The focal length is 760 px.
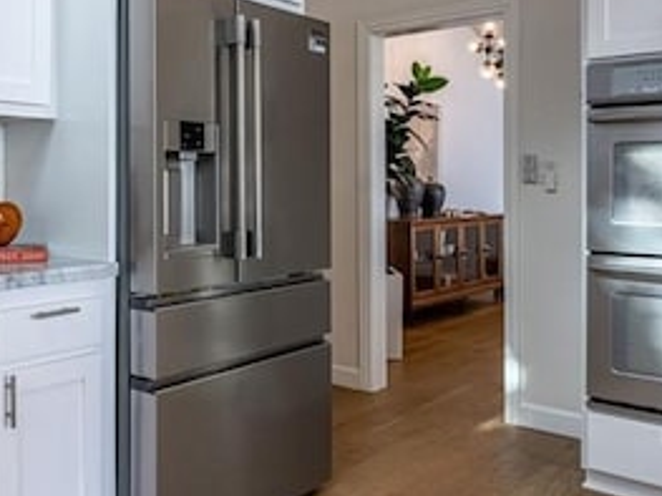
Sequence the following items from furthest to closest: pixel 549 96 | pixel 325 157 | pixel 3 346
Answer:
pixel 549 96 → pixel 325 157 → pixel 3 346

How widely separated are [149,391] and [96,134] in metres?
0.81

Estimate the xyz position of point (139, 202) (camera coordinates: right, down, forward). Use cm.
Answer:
(-59, -14, 227)

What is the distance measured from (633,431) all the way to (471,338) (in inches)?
117

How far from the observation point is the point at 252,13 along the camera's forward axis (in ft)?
8.28

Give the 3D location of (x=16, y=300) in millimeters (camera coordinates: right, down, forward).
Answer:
(-883, 147, 2051)

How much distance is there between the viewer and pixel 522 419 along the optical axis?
4.01m

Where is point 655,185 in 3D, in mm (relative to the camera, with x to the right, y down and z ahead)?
(1170, -242, 2980)

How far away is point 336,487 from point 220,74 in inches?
67.2

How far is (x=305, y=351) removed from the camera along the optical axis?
290cm

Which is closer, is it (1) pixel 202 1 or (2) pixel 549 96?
(1) pixel 202 1

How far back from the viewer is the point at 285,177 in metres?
2.74

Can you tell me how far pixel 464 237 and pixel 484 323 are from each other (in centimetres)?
84

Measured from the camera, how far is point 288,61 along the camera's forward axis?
270 centimetres

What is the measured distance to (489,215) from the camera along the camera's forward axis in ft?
25.2

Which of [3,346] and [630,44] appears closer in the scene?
[3,346]

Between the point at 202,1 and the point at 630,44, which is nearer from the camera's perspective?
the point at 202,1

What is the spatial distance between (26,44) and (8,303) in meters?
0.86

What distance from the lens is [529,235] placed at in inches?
154

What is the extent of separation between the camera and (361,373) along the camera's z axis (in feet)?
15.0

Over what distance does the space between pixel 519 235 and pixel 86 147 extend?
233 centimetres

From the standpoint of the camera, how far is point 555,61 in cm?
377

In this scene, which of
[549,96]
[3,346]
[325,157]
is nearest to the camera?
[3,346]
